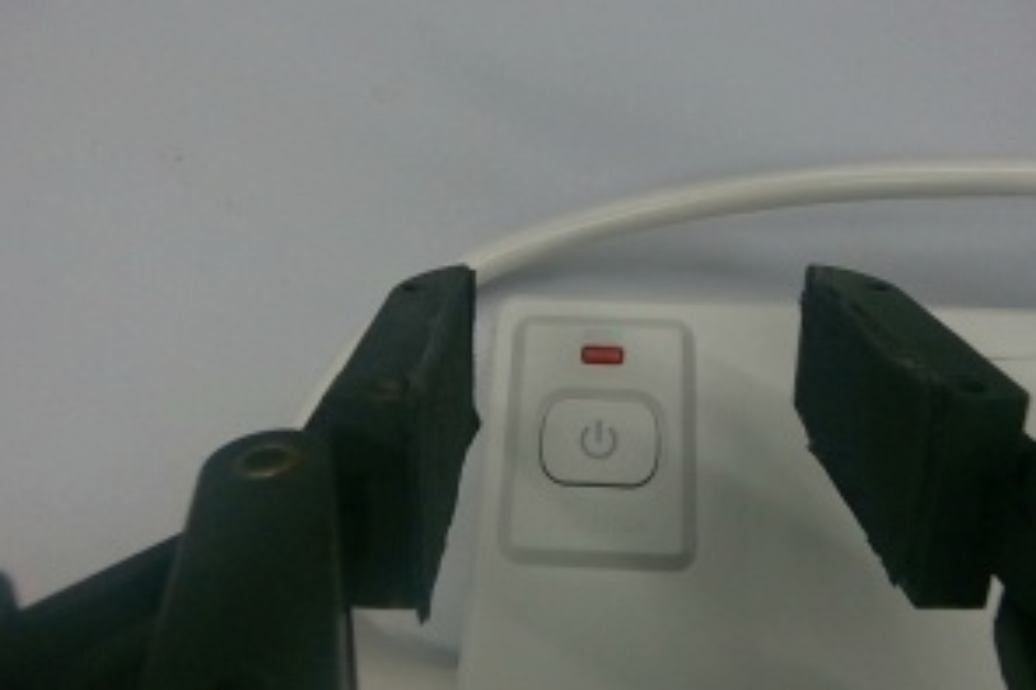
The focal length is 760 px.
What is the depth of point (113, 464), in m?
0.145
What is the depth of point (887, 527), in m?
0.079
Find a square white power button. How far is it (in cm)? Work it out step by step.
Pixel: (600, 439)
Edges: (544, 441), (656, 441)
Size in the image = 656 - 544 = 112 px
Physical size: about 1.7 cm
Distance from the camera = focal length * physical size / size in the image = 760 * 1.7 / 112 = 11.5 cm
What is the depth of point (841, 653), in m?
0.106
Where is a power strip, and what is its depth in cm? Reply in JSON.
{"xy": [680, 579], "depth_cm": 11.1}
